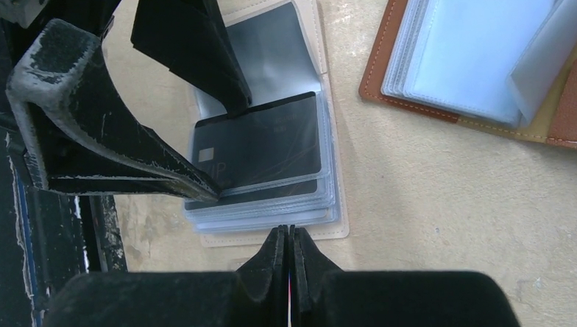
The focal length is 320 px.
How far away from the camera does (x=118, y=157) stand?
0.11 m

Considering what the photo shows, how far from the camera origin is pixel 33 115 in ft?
0.27

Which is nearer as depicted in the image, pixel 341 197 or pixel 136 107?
pixel 341 197

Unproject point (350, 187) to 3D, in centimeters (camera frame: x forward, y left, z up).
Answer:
(19.5, -3.8, -1.5)

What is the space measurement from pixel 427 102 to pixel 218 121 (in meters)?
0.13

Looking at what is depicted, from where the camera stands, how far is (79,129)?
87 millimetres

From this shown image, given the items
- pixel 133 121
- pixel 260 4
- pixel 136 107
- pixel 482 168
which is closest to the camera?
pixel 133 121

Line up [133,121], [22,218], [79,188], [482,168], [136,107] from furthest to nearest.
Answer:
[22,218]
[136,107]
[482,168]
[79,188]
[133,121]

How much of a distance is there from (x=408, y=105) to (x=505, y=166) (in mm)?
61

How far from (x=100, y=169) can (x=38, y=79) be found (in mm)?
78

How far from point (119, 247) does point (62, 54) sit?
0.22 m

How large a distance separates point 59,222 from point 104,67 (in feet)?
0.80

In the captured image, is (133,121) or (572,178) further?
(572,178)

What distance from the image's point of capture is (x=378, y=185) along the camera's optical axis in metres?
0.19

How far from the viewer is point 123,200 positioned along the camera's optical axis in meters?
0.26

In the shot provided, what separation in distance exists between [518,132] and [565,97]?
0.080ft

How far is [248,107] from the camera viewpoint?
8.21 inches

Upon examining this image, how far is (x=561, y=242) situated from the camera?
0.518 ft

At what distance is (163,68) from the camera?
0.819 feet

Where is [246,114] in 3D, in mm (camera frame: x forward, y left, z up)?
(206, 27, 31)

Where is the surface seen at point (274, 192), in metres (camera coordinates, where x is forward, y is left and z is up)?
(0.181, 0.008, -0.016)

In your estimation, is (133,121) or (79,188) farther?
(79,188)

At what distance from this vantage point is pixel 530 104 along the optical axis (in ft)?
0.45
